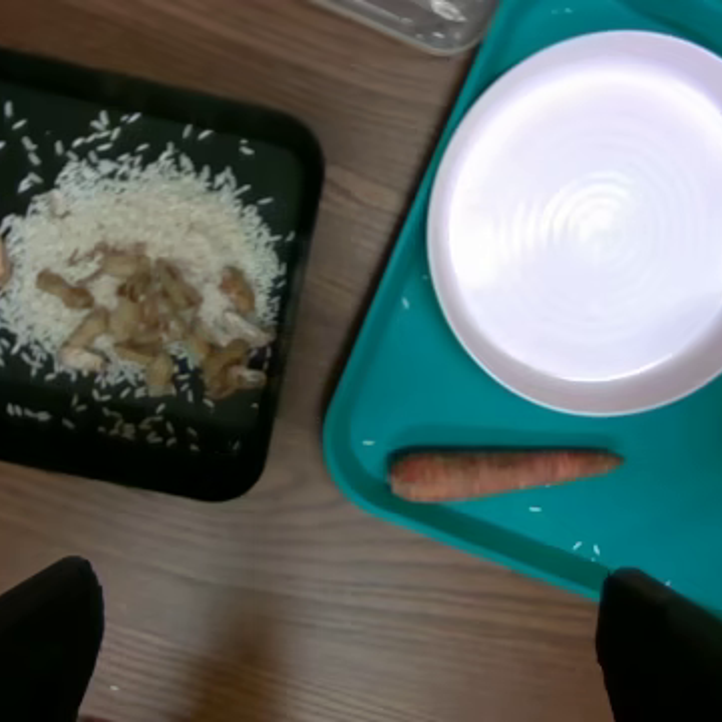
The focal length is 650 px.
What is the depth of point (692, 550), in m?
0.38
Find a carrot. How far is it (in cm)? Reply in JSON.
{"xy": [434, 474], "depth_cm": 33.9}
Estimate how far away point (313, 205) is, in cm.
30.1
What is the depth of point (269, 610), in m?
0.37
